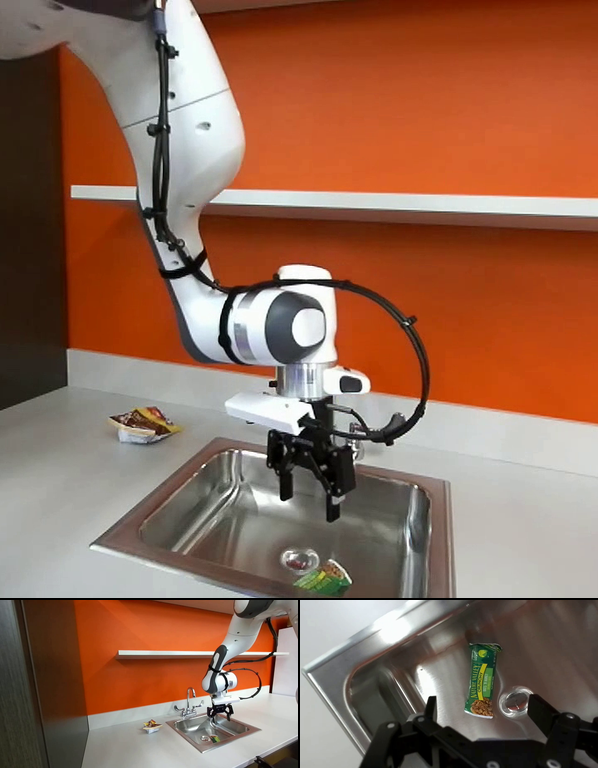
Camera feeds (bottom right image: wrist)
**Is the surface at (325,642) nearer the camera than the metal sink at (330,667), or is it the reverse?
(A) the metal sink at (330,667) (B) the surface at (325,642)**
A

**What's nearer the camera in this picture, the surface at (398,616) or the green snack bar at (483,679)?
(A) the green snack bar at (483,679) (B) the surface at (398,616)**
B

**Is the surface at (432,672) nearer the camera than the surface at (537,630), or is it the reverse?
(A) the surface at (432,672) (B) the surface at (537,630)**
B

